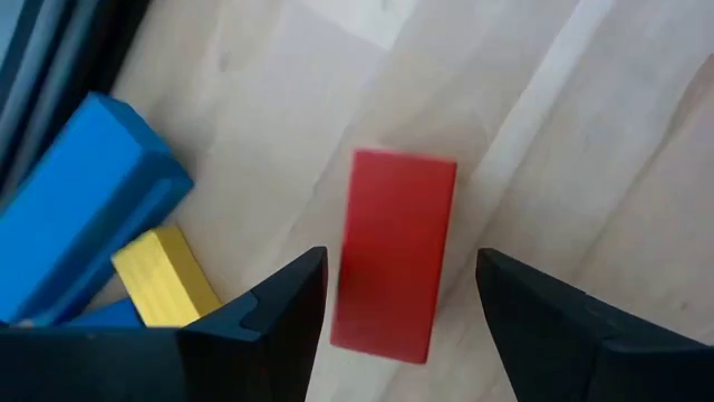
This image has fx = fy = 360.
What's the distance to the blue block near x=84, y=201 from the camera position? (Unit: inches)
4.9 inches
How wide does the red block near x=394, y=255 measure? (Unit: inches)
1.1 inches
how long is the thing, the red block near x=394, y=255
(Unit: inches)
2.4 inches
